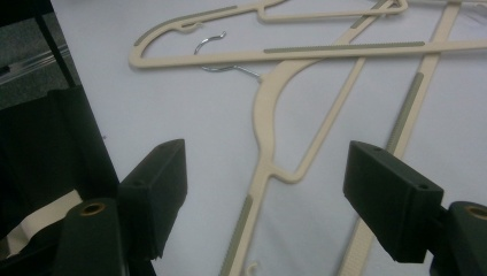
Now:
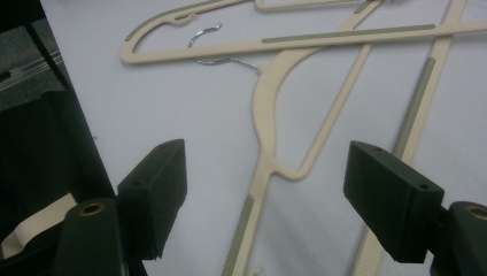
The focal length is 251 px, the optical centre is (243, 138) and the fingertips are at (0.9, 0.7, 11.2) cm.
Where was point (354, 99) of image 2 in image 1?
[348, 108]
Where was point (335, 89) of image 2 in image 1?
[331, 98]
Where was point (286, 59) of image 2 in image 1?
[286, 69]
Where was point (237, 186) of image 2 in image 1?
[236, 187]
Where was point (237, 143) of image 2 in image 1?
[238, 146]
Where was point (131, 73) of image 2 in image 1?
[139, 76]
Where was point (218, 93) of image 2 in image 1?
[221, 99]
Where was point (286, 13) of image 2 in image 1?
[287, 24]
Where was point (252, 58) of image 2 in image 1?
[253, 66]
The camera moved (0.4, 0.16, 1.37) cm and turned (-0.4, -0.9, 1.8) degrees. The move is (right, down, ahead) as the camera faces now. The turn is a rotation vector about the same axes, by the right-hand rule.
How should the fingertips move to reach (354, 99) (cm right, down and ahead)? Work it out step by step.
Same point in image 1: (348, 108)
Lens distortion: small
With the camera's turn undone = (348, 108) rotated by (0.4, 0.9, -1.8) degrees = (352, 103)
Parallax in y = 103 - 99 = 4 px, too small to triangulate
Depth: about 20.0 cm
Right of the camera = (x - centre x) * depth / focal length = (354 - 243) * 20.0 / 251 = 8.8 cm
Down from the camera = (y - centre y) * depth / focal length = (99 - 138) * 20.0 / 251 = -3.1 cm
Offset = (right, down, depth) - fingertips = (8.8, -3.1, 20.0) - (0.9, 0.7, 11.2) = (7.9, -3.8, 8.8) cm
Would the fingertips close on that exact spot? no
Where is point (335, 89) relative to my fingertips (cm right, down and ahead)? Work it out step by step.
Same point in image 1: (331, 98)
Lens distortion: small
With the camera's turn undone = (331, 98) rotated by (0.4, 0.9, -1.8) degrees = (334, 93)
Parallax in y = 93 - 89 = 4 px, too small to triangulate
Depth: about 20.6 cm
Right of the camera: about 7.7 cm
Down from the camera: about -4.0 cm
Offset = (right, down, depth) - fingertips = (7.7, -4.0, 20.6) - (0.9, 0.7, 11.2) = (6.8, -4.7, 9.4) cm
Would the fingertips close on that exact spot? no
